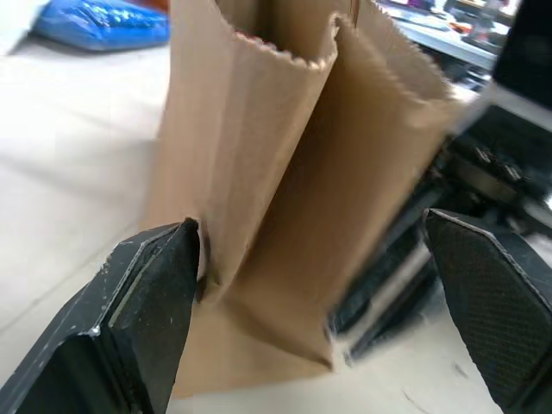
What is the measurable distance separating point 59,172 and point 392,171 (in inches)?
8.98

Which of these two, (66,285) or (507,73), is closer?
(507,73)

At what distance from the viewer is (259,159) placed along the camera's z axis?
6.8cm

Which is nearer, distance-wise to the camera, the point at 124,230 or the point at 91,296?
the point at 91,296

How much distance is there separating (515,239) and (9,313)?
19.2 cm

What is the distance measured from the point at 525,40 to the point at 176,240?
119 millimetres

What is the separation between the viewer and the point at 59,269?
6.79 inches

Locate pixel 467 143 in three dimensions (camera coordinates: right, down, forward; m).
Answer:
(0.069, -0.023, 0.122)

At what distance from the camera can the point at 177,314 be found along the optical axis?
0.08m

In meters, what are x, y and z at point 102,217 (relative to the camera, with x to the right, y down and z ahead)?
(-0.107, 0.006, 0.205)

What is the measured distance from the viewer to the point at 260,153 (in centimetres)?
6.6

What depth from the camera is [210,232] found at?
0.290ft

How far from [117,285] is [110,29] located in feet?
1.32

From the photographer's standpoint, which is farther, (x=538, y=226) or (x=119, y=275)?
(x=538, y=226)

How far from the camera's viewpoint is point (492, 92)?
12.1 cm

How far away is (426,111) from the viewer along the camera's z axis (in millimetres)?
66

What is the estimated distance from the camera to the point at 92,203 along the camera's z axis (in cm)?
21.2
